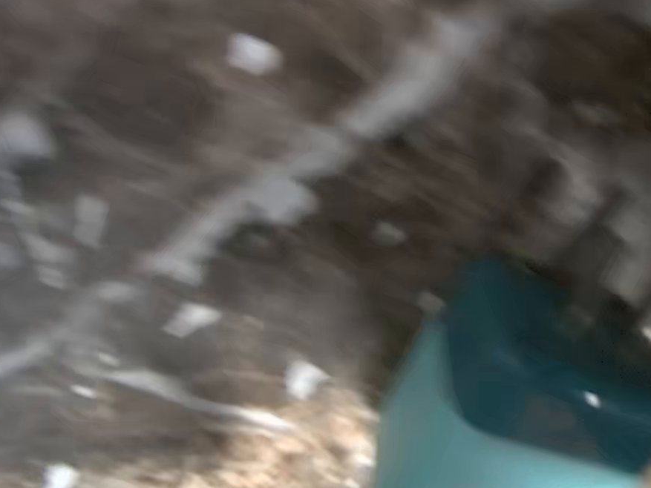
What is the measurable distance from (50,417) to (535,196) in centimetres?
9.6

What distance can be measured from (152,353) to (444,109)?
6.5 centimetres

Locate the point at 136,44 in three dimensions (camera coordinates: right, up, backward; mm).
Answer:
(-23, 24, -74)

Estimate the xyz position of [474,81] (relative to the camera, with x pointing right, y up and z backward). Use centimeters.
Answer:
(2.2, 2.2, -7.0)

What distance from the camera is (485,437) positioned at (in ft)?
0.23

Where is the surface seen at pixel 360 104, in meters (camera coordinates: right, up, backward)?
(0.006, 0.019, -0.074)

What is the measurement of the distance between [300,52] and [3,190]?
4.6 cm

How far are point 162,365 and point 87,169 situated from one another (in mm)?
36

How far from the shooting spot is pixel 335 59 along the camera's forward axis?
0.07 meters

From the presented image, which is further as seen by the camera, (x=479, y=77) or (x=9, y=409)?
(x=9, y=409)

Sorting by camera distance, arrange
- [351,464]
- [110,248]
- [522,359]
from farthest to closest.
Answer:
1. [351,464]
2. [110,248]
3. [522,359]

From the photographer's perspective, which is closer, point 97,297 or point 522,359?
point 522,359

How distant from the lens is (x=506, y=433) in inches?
2.71

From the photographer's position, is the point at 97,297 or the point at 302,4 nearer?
the point at 302,4

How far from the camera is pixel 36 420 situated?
11.0 centimetres

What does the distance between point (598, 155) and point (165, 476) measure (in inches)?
4.14

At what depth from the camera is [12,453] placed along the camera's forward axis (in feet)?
0.38

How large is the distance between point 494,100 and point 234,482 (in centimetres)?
9.3

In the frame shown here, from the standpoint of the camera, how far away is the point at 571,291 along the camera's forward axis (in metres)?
0.08

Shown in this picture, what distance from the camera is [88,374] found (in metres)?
0.10

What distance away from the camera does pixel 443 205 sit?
0.08 m

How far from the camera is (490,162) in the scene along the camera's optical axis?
0.07m

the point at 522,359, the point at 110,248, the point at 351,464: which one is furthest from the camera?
the point at 351,464
